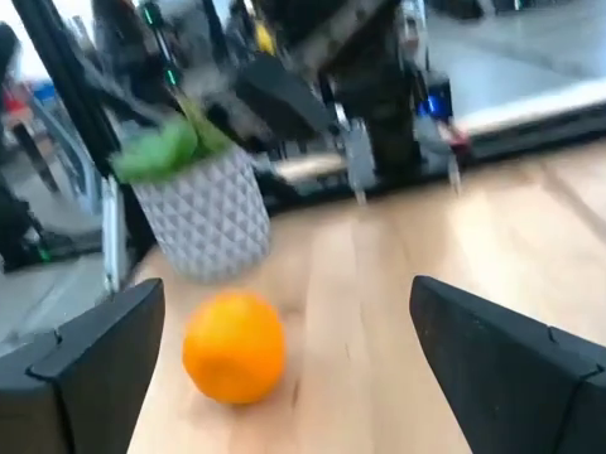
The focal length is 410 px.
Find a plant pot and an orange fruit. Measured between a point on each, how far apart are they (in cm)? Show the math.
Plant pot: pixel (203, 207), depth ≈ 40.9 cm
Orange fruit: pixel (235, 347), depth ≈ 26.8 cm
Gap in the image plane ≈ 10.4 cm
Depth gap = 40.9 − 26.8 = 14.1 cm
Straight-line distance = √(gap in the image plane² + depth gap²) = √(10.4² + 14.1²) = 17.5 cm
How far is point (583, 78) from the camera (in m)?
2.687
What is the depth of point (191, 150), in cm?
41.2
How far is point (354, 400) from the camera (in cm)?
26.6
